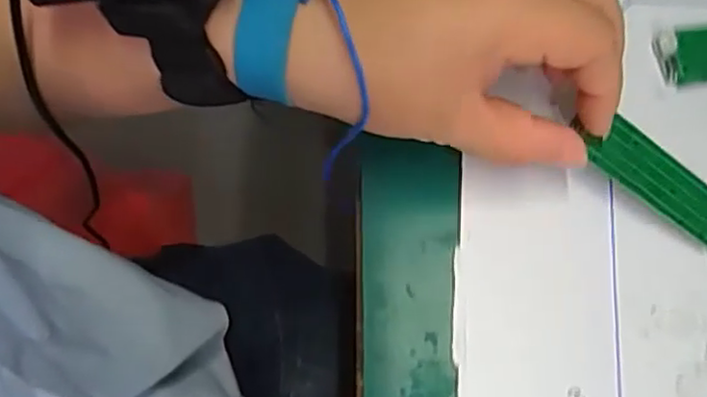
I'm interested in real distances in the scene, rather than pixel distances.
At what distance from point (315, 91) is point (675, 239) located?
0.480 feet

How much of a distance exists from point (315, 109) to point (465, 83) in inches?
2.16

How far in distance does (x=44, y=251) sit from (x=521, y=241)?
20.9 cm

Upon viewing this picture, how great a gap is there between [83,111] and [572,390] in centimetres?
23.2

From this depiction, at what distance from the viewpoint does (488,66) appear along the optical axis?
21.0 centimetres

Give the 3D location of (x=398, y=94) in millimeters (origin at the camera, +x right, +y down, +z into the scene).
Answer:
(15, -35, 220)

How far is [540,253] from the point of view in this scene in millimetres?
242

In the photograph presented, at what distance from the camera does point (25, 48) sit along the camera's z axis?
0.840 feet

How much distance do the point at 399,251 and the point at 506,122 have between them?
7.77 inches

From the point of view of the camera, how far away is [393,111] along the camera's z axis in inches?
8.91

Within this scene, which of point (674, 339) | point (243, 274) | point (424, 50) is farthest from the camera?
point (243, 274)

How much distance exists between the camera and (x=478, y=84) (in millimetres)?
215

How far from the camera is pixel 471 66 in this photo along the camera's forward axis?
210 mm

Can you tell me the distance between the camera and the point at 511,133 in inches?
9.02

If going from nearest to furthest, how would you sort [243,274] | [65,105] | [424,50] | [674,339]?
[424,50] → [674,339] → [65,105] → [243,274]

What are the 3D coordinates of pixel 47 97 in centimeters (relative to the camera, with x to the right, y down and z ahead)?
(-12.7, -4.2, 28.4)

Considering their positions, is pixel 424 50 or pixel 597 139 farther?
pixel 597 139

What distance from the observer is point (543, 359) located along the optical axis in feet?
0.77

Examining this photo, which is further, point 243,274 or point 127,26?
point 243,274

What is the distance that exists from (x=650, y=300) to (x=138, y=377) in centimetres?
19.7

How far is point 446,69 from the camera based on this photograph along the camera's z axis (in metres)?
0.21

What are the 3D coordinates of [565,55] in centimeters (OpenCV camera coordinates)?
(6.9, -4.6, 21.0)
